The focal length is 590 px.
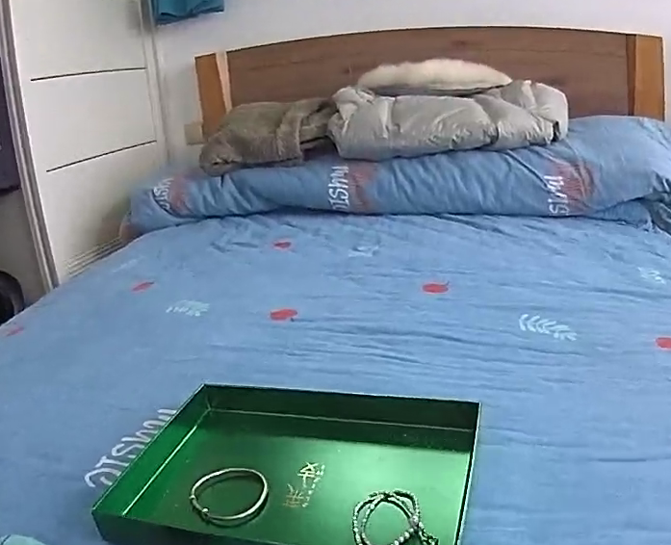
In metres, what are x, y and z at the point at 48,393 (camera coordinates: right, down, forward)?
(-0.394, 0.150, 0.736)

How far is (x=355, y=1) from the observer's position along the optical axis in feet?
6.25

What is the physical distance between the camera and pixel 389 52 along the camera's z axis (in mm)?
1872

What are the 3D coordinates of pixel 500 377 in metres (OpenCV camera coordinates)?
(0.193, 0.118, 0.667)

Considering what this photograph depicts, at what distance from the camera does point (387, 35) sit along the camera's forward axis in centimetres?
185.9

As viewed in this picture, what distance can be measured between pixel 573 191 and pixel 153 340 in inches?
41.14

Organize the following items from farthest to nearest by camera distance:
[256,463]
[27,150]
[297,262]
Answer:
[27,150], [297,262], [256,463]

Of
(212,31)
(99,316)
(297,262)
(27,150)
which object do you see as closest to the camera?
(99,316)

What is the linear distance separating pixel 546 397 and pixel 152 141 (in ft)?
6.39

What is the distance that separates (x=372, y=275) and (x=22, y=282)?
127.6cm

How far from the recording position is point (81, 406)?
684mm

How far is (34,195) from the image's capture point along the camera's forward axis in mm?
1641

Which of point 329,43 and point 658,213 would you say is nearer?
point 658,213

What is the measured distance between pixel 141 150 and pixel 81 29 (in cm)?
54.4

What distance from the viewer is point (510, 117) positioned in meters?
1.44

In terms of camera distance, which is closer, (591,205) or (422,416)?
(422,416)

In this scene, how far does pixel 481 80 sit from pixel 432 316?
0.99 meters

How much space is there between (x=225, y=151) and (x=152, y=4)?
88.0cm

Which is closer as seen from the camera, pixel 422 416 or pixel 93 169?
pixel 422 416

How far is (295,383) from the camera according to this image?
0.69 m

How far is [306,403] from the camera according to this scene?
597 millimetres

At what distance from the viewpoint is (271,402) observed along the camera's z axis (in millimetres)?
609

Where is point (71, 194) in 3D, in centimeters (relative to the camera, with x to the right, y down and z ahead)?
(-83.4, -28.5, 177.9)
